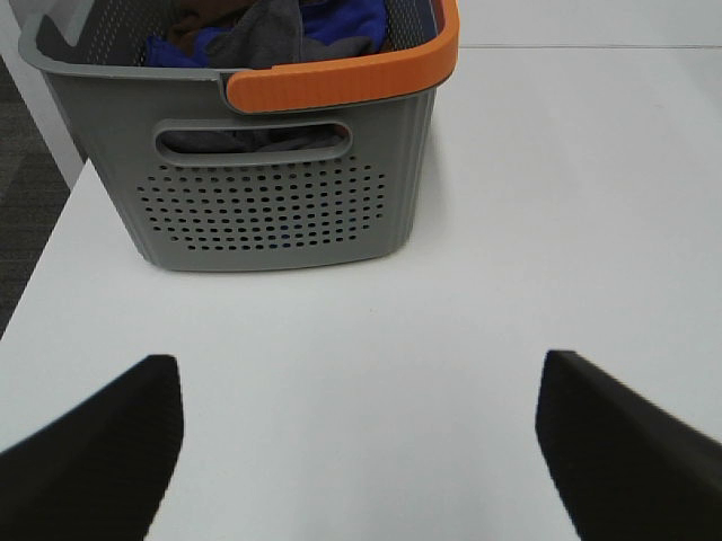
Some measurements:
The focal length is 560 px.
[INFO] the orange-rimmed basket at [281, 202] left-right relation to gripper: left
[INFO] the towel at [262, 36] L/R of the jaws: left
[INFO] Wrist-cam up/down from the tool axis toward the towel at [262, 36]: up
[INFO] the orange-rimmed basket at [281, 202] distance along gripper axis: 0.277 m
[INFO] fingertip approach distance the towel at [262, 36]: 0.380 m
